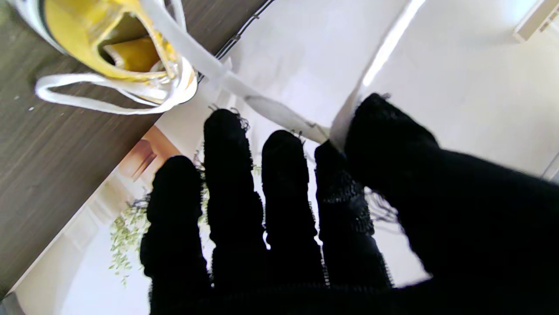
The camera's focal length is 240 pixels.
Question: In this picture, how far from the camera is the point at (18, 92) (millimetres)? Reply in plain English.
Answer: That's 196 mm.

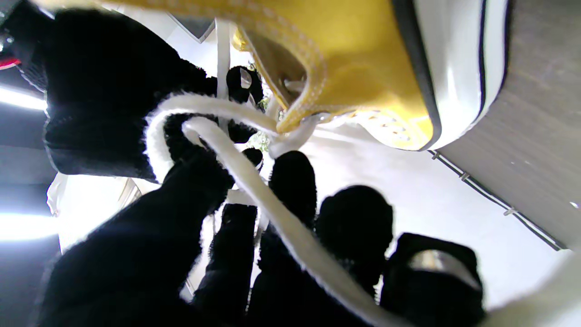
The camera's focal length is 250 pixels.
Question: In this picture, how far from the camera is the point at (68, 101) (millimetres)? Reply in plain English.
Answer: That's 116 mm.

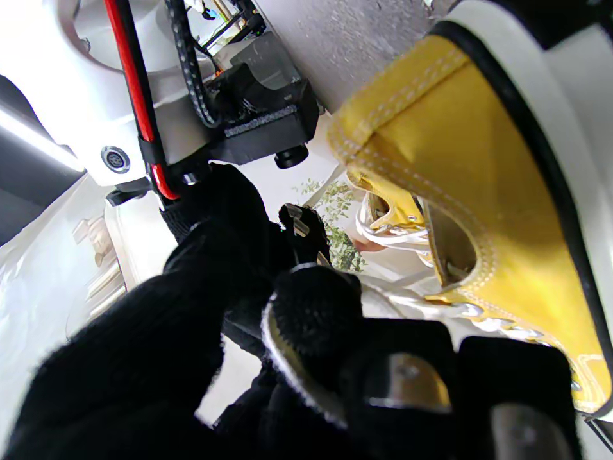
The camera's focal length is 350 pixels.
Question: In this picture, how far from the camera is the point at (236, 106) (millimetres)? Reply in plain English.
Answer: That's 154 mm.

